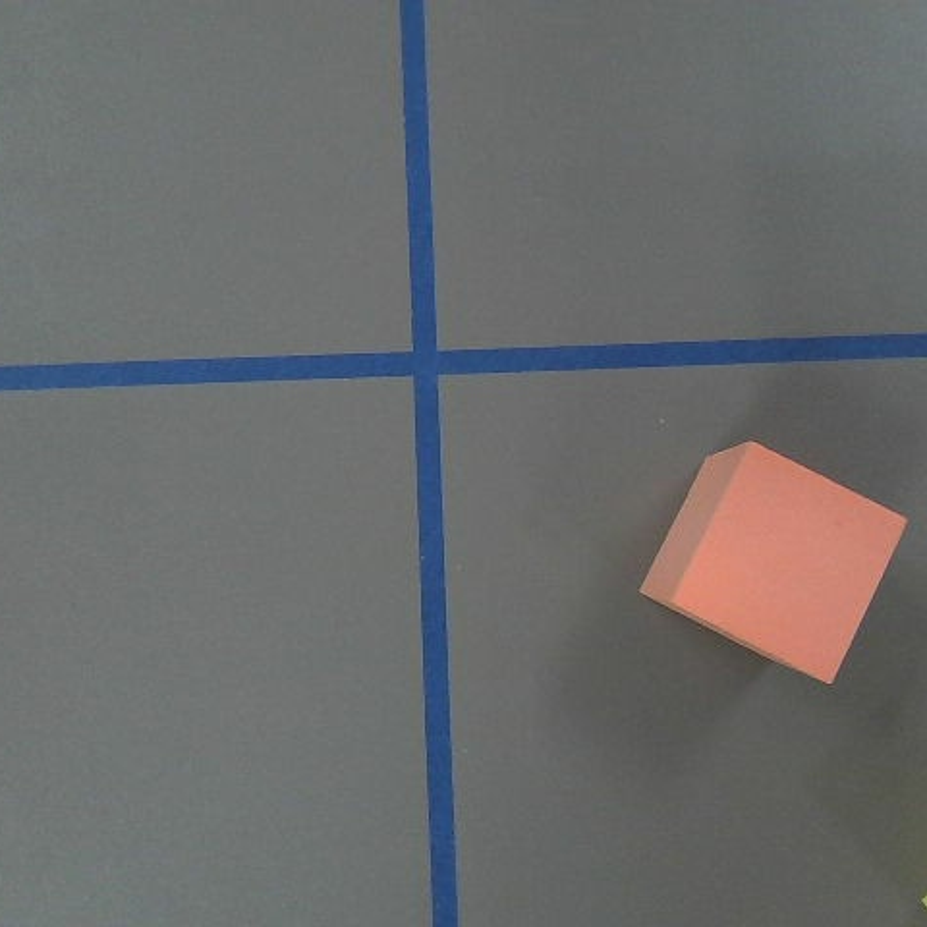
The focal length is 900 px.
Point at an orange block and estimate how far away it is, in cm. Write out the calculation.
Position in the image: (775, 555)
Opposite edges: (734, 640), (817, 474)
Span in pixels = √((817 − 734)² + (640 − 474)²) = 186 px
True span ≈ 6.3 cm
Distance = focal length × true span / span in pixels = 900 × 6.3 / 186 = 30.5 cm
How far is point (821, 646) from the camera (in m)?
0.299
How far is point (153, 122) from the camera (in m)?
0.371
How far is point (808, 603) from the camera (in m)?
0.299
